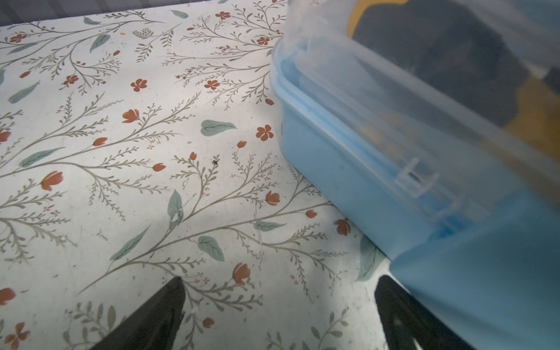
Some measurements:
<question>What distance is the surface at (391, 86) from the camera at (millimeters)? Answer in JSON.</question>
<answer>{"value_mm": 73}</answer>
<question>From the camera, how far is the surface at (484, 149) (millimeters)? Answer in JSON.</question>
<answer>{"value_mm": 63}</answer>
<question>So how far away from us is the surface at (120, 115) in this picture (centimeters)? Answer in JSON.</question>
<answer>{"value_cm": 18.5}</answer>
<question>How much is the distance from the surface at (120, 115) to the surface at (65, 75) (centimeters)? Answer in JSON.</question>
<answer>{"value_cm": 9.0}</answer>
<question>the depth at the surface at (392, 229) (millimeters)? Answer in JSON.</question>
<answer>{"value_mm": 108}</answer>
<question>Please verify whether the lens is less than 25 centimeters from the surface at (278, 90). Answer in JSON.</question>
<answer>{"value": true}</answer>
